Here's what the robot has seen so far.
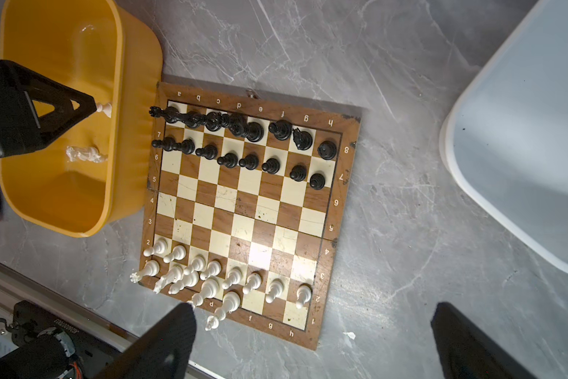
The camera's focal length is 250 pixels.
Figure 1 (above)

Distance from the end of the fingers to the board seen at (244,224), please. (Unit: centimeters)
19.7 cm

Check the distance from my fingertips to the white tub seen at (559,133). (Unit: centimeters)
26.2 cm

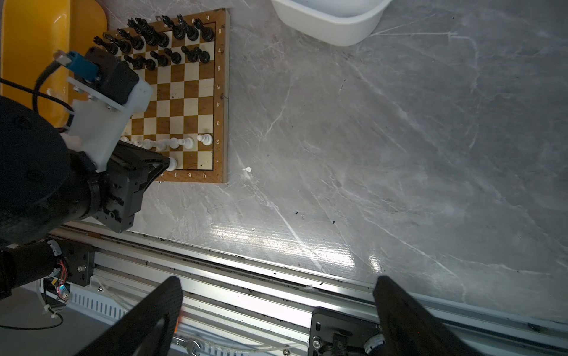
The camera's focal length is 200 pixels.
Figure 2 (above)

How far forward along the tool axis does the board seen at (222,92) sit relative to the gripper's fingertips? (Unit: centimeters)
24.9 cm

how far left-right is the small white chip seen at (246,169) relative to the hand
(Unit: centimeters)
4.3 cm left

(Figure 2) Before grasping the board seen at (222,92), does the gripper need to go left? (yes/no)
yes

